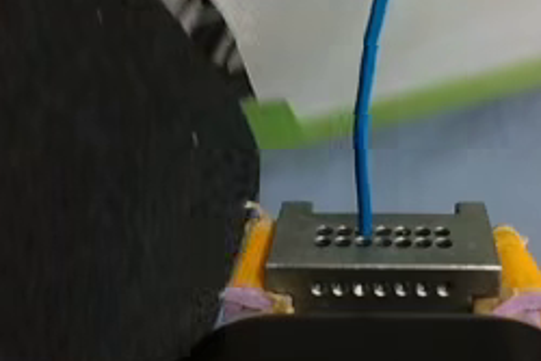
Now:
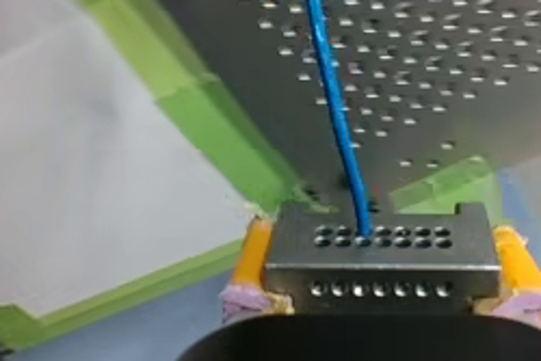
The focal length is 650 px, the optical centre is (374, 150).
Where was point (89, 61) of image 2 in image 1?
out of view
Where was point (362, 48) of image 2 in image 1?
out of view
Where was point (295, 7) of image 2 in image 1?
out of view
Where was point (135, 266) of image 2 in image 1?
[423, 71]
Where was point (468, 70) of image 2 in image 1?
out of view
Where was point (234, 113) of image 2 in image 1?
out of view
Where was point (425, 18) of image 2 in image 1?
out of view
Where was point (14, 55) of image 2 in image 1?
out of view
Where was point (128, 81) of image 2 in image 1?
out of view
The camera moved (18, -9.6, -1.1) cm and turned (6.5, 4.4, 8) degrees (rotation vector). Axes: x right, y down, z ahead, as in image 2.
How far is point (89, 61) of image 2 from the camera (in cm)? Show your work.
Same point in image 1: out of view, so can't triangulate
Depth by eye ≈ 38.3 cm
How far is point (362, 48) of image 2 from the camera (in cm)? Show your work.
Same point in image 1: out of view, so can't triangulate
Depth by eye ≈ 37.7 cm
